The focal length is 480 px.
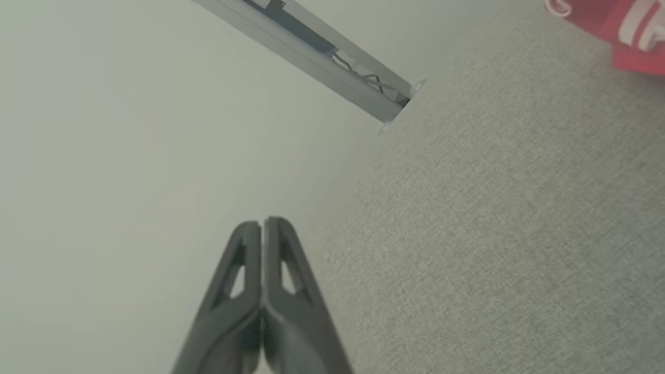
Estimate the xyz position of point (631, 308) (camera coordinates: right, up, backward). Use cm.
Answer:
(11.0, -4.5, -19.4)

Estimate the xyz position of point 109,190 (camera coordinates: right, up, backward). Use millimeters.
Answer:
(-360, -6, -733)

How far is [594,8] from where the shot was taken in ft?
0.711

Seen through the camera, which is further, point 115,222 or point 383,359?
point 115,222

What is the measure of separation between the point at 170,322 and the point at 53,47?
1.693 ft

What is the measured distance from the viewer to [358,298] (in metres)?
0.341

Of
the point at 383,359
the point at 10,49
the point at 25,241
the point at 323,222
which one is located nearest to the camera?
the point at 383,359

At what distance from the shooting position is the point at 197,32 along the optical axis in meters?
0.651

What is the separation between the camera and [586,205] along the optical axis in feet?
0.766

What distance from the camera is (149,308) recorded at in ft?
2.772

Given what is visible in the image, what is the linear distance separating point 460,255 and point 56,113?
2.078 ft

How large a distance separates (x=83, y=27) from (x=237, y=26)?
0.212 m

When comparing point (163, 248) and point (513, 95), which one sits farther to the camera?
point (163, 248)

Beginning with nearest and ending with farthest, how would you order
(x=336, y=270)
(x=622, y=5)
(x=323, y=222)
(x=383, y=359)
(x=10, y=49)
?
(x=622, y=5)
(x=383, y=359)
(x=336, y=270)
(x=323, y=222)
(x=10, y=49)

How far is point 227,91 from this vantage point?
27.28 inches

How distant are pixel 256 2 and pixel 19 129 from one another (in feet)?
1.324

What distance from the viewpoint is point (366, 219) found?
40.2 cm

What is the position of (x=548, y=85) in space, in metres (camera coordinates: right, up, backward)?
(0.124, 0.058, -0.300)

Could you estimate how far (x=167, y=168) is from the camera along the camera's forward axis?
2.396 feet

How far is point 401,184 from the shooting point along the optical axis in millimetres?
382

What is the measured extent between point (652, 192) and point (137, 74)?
2.063ft

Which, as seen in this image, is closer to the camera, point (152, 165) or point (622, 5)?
point (622, 5)

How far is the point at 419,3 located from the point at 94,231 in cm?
61.4
